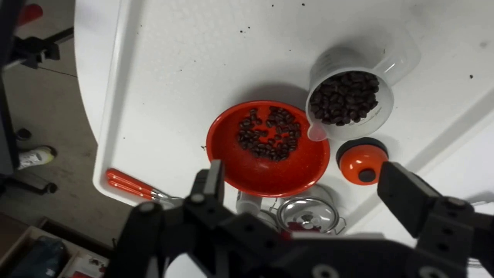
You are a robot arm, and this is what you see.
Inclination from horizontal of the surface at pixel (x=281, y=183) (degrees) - 78 degrees
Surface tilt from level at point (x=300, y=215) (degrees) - 4 degrees
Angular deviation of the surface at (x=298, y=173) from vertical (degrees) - 19 degrees
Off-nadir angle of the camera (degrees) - 36 degrees
